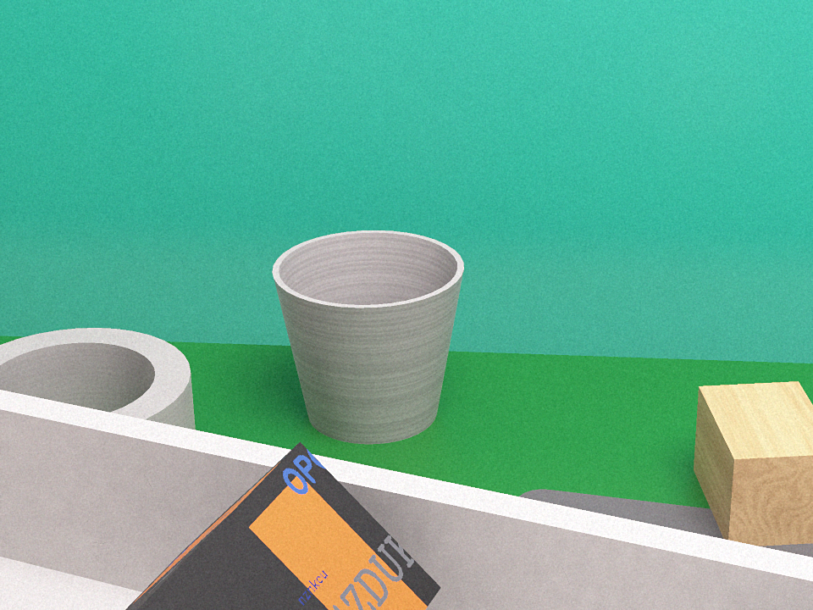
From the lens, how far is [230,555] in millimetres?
523

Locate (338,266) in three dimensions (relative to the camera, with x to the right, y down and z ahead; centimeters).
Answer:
(-3.3, -1.9, 81.9)

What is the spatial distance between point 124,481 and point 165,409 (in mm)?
72

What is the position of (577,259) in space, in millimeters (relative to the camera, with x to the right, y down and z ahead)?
(97, -26, 951)

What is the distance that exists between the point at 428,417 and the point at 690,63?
25.2 centimetres

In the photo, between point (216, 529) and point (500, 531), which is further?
point (500, 531)

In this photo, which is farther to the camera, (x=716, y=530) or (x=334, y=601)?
(x=716, y=530)

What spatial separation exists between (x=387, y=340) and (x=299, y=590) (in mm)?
233

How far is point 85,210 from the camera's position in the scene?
3.192 ft

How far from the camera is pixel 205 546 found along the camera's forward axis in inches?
20.41

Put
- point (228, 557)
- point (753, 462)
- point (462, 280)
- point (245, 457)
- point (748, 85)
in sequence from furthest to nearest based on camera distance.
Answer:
point (462, 280) > point (748, 85) > point (753, 462) > point (245, 457) > point (228, 557)

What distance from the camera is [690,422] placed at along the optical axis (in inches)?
31.43

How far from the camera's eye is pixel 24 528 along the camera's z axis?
0.686 metres

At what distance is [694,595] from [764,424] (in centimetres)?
15.7

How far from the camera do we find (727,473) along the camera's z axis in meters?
0.694

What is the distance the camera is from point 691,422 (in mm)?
798

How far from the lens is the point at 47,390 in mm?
785
